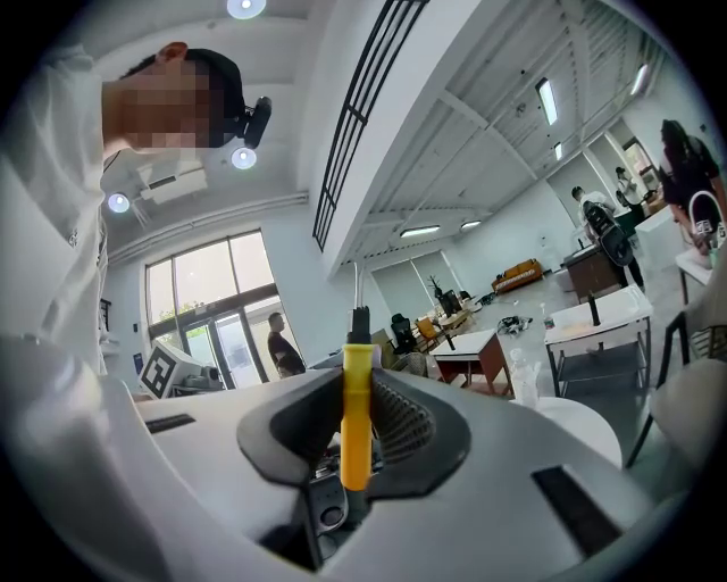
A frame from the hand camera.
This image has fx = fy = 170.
So how far away from us is pixel column 477, row 219 in this picture? I need it in metres. 4.61
Tell me which of pixel column 306, row 154 and pixel column 295, row 231 sits nearer to the lens. pixel column 306, row 154
Work out how much farther pixel column 315, row 167 lies from the camera than pixel column 494, row 341 does. I need it in metres. 1.91
How far is pixel column 406, row 302 from where the picture was taken? I need it in metres. 4.81
For the log: distance between pixel column 306, row 154 and pixel column 315, row 167? I need it in metres. 0.37
